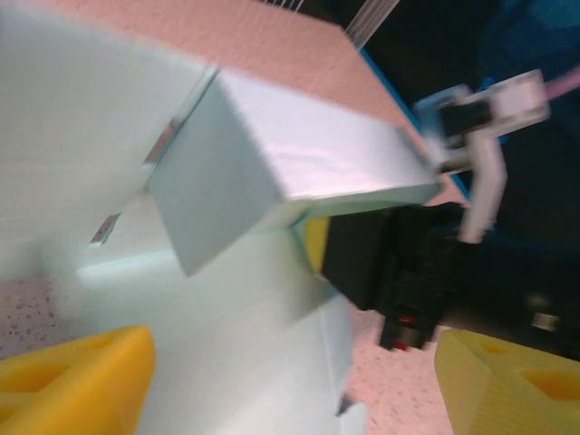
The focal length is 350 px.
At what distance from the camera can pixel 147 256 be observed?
159mm

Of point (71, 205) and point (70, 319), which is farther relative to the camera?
point (70, 319)

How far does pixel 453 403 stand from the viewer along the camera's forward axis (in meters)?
0.09

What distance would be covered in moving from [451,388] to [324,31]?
2.353 ft

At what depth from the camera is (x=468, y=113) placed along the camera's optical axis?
0.16 m

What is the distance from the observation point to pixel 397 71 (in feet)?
2.37

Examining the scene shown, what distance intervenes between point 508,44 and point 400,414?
596 millimetres

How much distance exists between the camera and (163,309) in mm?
159

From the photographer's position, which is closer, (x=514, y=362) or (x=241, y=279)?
(x=514, y=362)

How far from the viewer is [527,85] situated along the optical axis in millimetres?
148

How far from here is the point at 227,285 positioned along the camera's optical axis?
0.611 feet

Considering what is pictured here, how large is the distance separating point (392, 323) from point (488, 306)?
0.142ft

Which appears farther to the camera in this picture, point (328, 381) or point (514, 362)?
point (328, 381)

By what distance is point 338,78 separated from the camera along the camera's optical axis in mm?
594

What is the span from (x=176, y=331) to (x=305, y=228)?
9.8cm

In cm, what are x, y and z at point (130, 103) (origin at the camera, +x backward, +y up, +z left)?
(-7.8, 2.5, 3.5)

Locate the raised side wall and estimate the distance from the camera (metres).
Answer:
(272, 172), 0.080 metres

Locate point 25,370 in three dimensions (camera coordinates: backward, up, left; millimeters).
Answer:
(-70, -31, 53)
